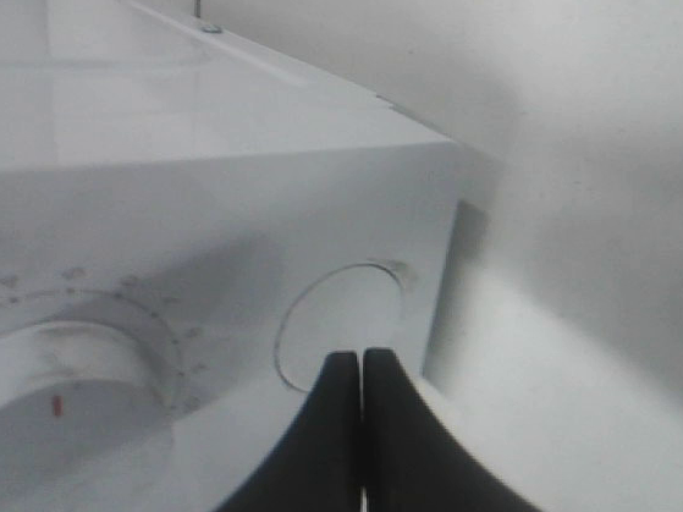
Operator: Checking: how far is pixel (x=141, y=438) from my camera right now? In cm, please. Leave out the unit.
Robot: 11
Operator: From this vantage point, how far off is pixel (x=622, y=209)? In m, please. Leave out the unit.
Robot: 0.13
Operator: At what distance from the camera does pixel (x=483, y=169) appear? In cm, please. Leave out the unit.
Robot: 16
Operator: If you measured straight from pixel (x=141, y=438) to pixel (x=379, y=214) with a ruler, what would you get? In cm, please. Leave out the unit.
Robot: 7
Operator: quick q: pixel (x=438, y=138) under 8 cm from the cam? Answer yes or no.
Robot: no
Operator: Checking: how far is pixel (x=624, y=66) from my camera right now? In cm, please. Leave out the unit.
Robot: 13
